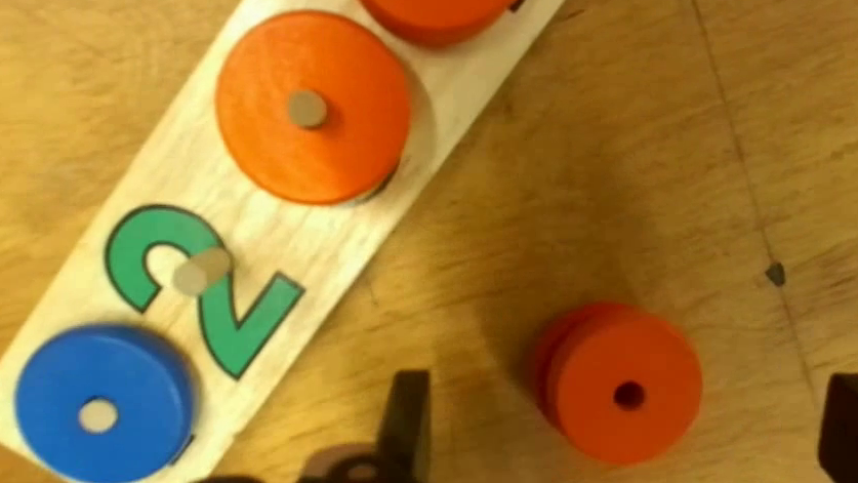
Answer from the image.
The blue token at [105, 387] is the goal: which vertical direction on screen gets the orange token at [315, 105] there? down
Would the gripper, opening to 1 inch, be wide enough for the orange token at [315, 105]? no
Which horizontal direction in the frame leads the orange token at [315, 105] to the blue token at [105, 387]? left
